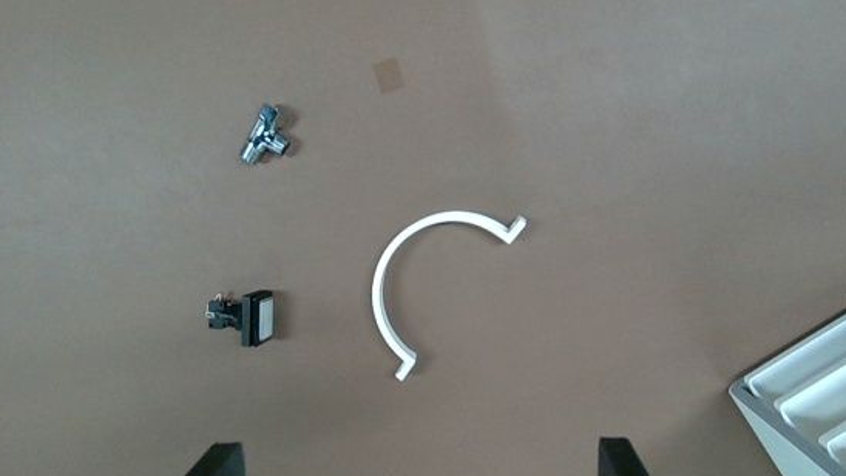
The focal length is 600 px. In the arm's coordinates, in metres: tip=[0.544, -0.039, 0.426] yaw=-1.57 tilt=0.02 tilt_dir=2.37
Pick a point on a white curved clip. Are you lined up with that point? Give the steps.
White curved clip: pixel (465, 218)
Where the gripper would land: (457, 244)
Gap right in the image ≈ 0.008 m
Gap up in the image ≈ 0.026 m
Image right, in the arm's axes = (cos(yaw), sin(yaw)) = (cos(-1.57), sin(-1.57)) = (0.001, -1.000)
Image up, in the arm's axes = (-sin(yaw), cos(yaw)) = (1.000, 0.001)
Move = gap right * image right + gap up * image up = 0.008 * (0.001, -1.000) + 0.026 * (1.000, 0.001) = (0.026, -0.008) m
Goal = tip + move = (0.544, -0.039) + (0.026, -0.008) = (0.570, -0.047) m
Length of the move = sqrt(0.026^2 + (-0.008)^2) = 0.027 m
Lined up (within 0.02 m)? 0.027 >= 0.02, so no
